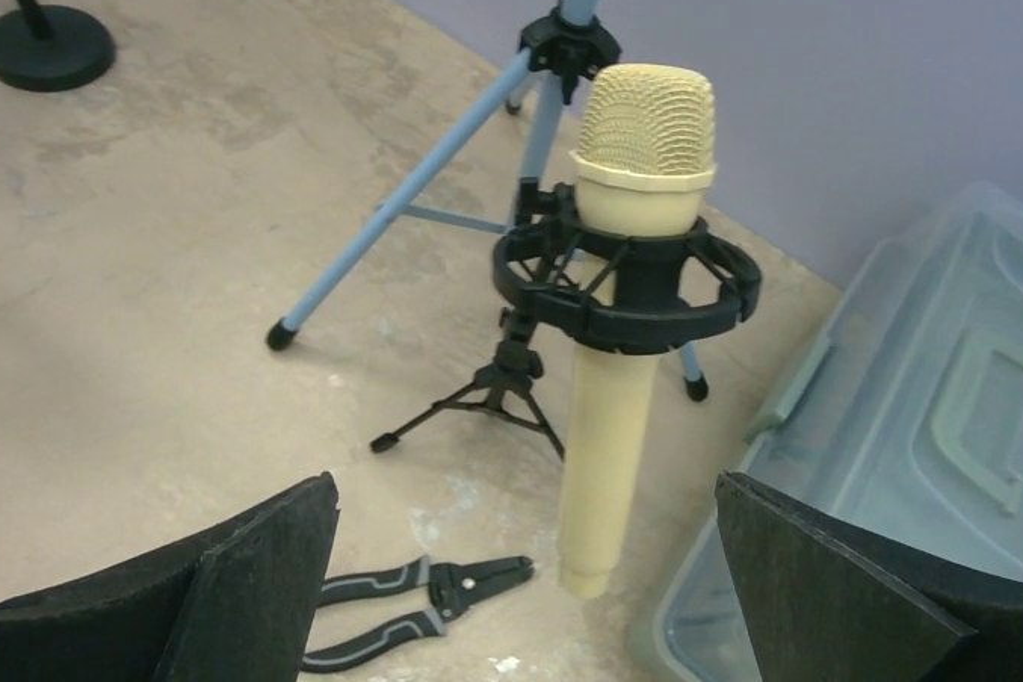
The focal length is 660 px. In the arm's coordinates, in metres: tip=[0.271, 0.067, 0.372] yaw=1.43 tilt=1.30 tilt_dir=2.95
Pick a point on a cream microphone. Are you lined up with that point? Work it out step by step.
Cream microphone: pixel (645, 141)
Where the gripper would land if lowered vertically: (428, 655)
Error right in the picture ≈ 0.037 m
Error up in the picture ≈ 0.111 m
Picture right, in the arm's axes = (cos(yaw), sin(yaw)) = (cos(1.43), sin(1.43)) = (0.140, 0.990)
Picture up, in the arm's axes = (-sin(yaw), cos(yaw)) = (-0.990, 0.140)
Move = error right × picture right + error up × picture up = 0.037 × (0.140, 0.990) + 0.111 × (-0.990, 0.140) = (-0.105, 0.052) m
New position = tip + move = (0.271, 0.067) + (-0.105, 0.052) = (0.166, 0.119) m
Distance to move = √((-0.105)² + 0.052²) = 0.117 m
Lined up (within 0.02 m)? 0.117 ≥ 0.02, so no
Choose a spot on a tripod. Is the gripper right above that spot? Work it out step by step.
Tripod: pixel (570, 47)
Where the gripper would land if lowered vertically: (428, 655)
Error right in the picture ≈ 0.045 m
Error up in the picture ≈ 0.303 m
Picture right, in the arm's axes = (cos(yaw), sin(yaw)) = (cos(1.43), sin(1.43)) = (0.140, 0.990)
Picture up, in the arm's axes = (-sin(yaw), cos(yaw)) = (-0.990, 0.140)
Move = error right × picture right + error up × picture up = 0.045 × (0.140, 0.990) + 0.303 × (-0.990, 0.140) = (-0.294, 0.087) m
New position = tip + move = (0.271, 0.067) + (-0.294, 0.087) = (-0.023, 0.154) m
Distance to move = √((-0.294)² + 0.087²) = 0.307 m
Lined up (within 0.02 m)? 0.307 ≥ 0.02, so no
